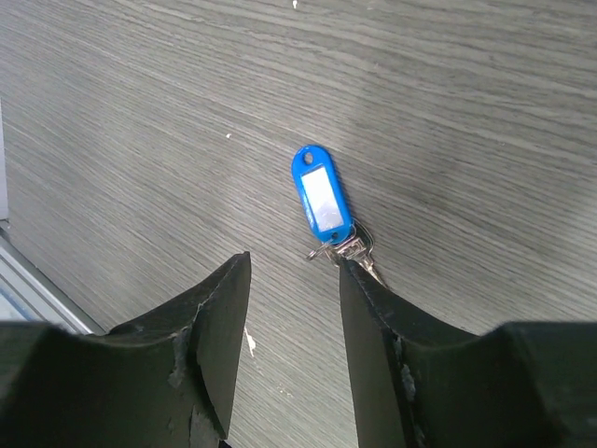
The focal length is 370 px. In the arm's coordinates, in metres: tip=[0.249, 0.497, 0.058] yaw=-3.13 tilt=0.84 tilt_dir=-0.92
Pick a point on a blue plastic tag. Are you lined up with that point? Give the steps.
Blue plastic tag: at (318, 197)
Going straight down, the gripper lands at: (331, 248)
Offset right in the picture ≈ -0.008 m
Offset up in the picture ≈ 0.024 m
Picture right, in the arm's axes = (cos(yaw), sin(yaw)) = (cos(-3.13), sin(-3.13)) = (-1.000, -0.012)
Picture up, in the arm's axes = (-sin(yaw), cos(yaw)) = (0.012, -1.000)
Move = offset right · picture right + offset up · picture up = -0.008 · (-1.000, -0.012) + 0.024 · (0.012, -1.000) = (0.008, -0.024) m
Target = tip + move = (0.249, 0.497) + (0.008, -0.024) = (0.257, 0.473) m
Distance to move = √(0.008² + (-0.024)²) = 0.025 m
Lined up (within 0.02 m)? 0.025 ≥ 0.02, so no
